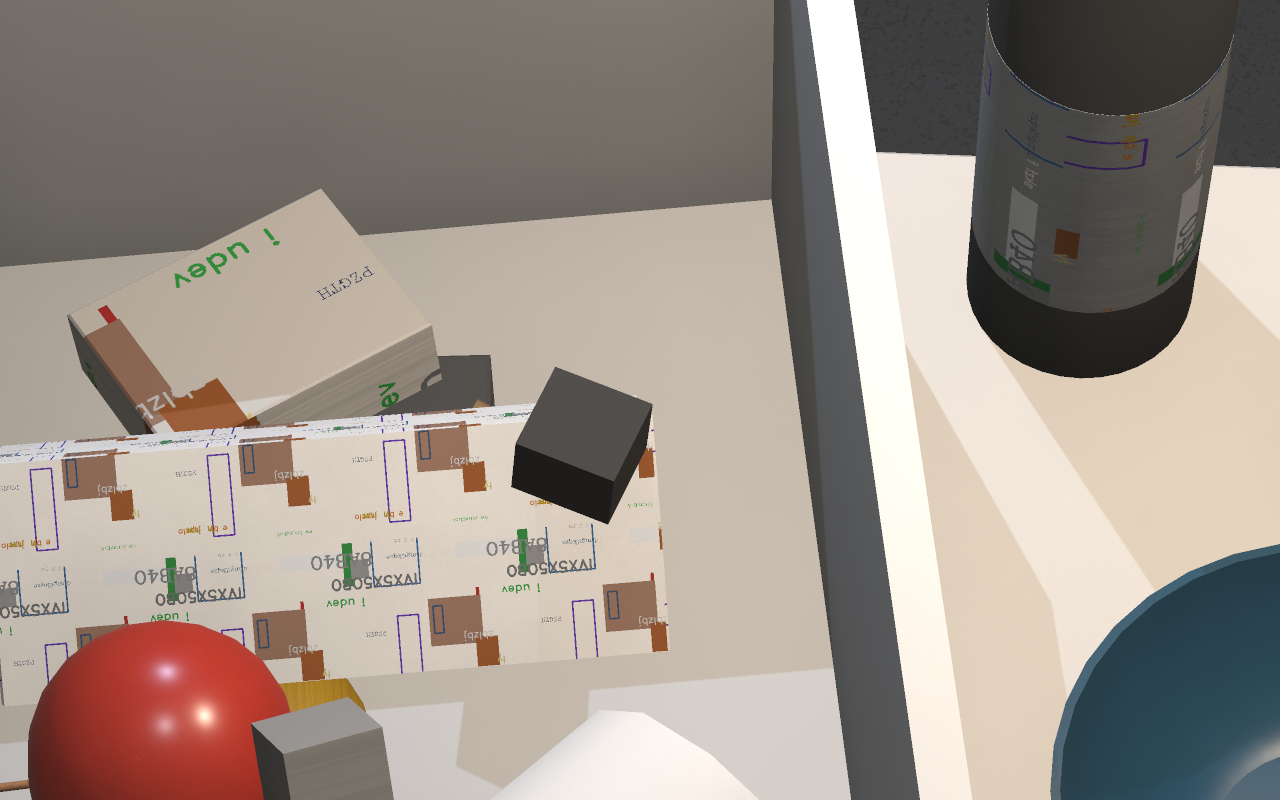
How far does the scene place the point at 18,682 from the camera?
4.270ft

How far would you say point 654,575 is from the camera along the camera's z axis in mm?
1311

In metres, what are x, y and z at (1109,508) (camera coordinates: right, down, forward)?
(0.153, 0.035, 1.468)

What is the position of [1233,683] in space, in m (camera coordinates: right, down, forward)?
(0.187, 0.089, 1.417)

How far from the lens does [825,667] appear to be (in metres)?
1.436

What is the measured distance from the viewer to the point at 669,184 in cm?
151.8

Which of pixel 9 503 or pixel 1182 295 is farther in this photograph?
pixel 1182 295

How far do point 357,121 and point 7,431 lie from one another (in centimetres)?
15.6

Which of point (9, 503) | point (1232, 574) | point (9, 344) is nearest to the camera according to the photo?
point (9, 503)

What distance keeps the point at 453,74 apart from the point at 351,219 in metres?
0.086

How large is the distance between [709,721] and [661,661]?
0.027m

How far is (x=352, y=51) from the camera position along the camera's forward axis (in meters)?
1.438

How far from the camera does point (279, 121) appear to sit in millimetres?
1467

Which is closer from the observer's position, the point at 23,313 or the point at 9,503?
the point at 9,503

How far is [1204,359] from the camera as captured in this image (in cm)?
149.8

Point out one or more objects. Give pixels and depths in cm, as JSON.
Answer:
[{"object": "box", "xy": [259, 331], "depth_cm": 141.4}]

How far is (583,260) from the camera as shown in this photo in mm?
1520

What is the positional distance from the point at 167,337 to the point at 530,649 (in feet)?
0.600
